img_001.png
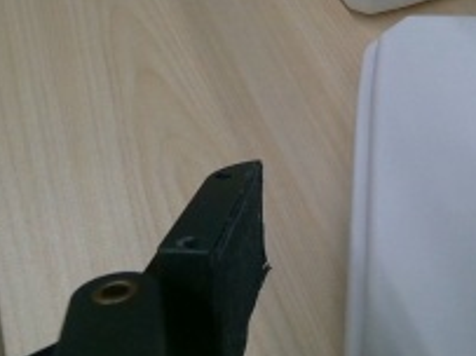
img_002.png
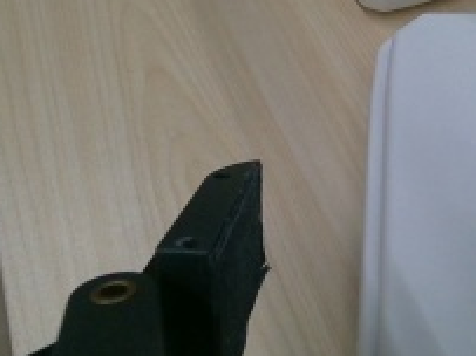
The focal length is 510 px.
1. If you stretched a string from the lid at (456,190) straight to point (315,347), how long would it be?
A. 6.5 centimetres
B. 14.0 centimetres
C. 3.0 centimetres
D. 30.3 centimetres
A
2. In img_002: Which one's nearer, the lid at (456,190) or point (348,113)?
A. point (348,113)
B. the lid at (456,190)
B
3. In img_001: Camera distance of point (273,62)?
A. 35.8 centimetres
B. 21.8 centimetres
B
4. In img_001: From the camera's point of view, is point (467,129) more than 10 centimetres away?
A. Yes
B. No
A
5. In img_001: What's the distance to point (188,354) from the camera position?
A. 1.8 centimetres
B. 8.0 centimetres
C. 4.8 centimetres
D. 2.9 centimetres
B
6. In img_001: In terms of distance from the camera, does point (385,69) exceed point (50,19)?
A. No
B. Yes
A
